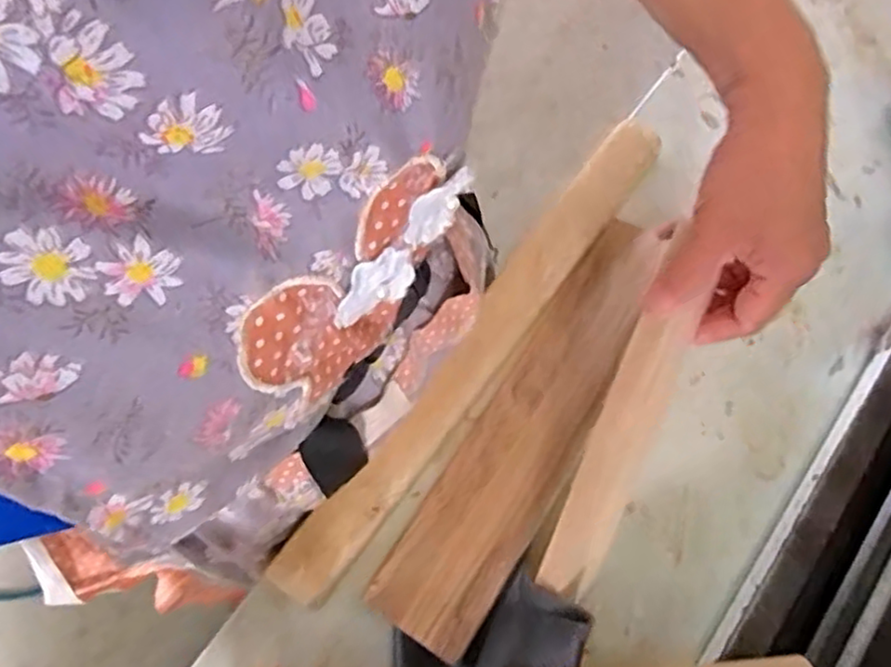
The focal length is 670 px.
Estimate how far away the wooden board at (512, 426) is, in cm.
43.4
